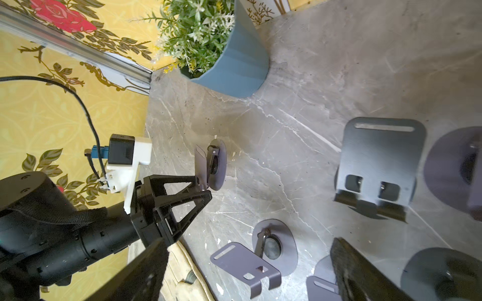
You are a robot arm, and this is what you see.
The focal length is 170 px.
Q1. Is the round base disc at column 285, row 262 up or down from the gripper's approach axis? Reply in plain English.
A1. In gripper coordinates, pointing straight at the round base disc at column 285, row 262 requires the gripper to move down.

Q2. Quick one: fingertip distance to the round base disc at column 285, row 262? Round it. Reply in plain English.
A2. Distance from the claw tips to the round base disc at column 285, row 262 is estimated at 9 inches.

